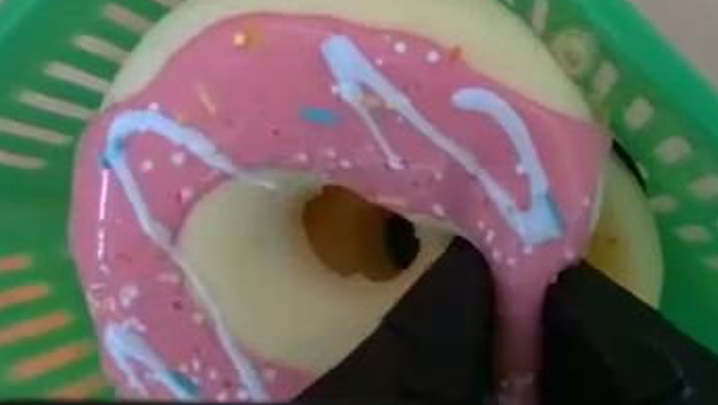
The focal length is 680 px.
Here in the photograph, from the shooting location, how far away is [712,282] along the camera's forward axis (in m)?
0.12

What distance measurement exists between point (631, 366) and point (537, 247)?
0.03 metres

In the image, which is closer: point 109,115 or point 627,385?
point 627,385

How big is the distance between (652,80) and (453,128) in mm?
26

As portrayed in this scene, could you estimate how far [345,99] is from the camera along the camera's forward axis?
91mm

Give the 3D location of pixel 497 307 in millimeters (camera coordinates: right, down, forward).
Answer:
(19, 14, 90)

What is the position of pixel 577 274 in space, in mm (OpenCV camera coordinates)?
(29, 9, 87)

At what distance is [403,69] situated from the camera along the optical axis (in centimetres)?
8.8

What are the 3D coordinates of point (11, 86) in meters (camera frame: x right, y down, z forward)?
(-0.055, -0.019, 0.114)

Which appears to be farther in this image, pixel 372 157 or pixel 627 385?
pixel 372 157

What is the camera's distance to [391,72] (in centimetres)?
8.8

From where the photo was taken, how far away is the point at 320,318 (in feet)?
0.36

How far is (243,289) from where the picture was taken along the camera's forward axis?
106mm

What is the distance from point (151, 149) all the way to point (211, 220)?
13mm

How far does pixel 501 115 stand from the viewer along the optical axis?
86 millimetres

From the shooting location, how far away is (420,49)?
0.288 ft

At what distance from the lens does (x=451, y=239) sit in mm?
103

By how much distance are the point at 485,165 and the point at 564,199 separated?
11 millimetres

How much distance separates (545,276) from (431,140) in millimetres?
23

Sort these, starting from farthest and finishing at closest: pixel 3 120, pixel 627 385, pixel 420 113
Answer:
pixel 3 120
pixel 420 113
pixel 627 385

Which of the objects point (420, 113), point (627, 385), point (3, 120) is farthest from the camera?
point (3, 120)

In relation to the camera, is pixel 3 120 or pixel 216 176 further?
pixel 3 120
